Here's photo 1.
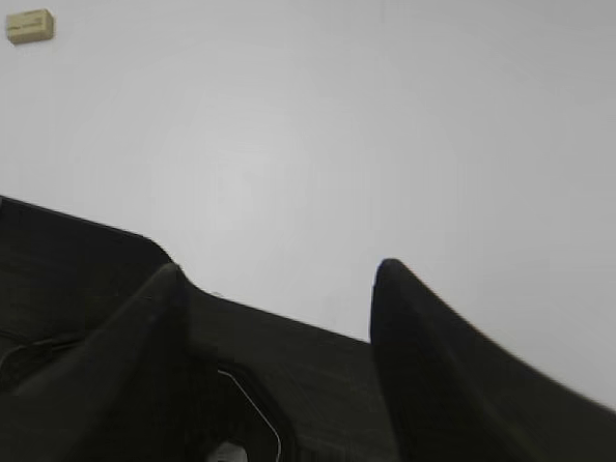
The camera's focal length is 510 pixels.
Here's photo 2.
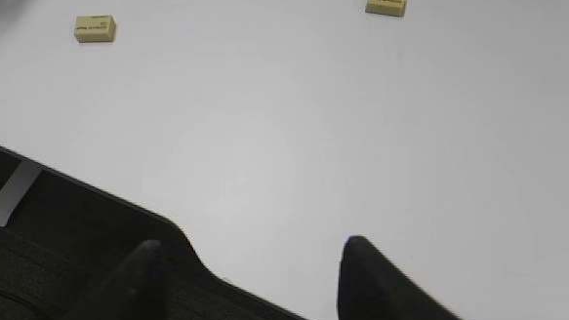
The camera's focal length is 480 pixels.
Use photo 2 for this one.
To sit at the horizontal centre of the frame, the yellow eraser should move left.
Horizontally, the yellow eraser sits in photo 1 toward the left.
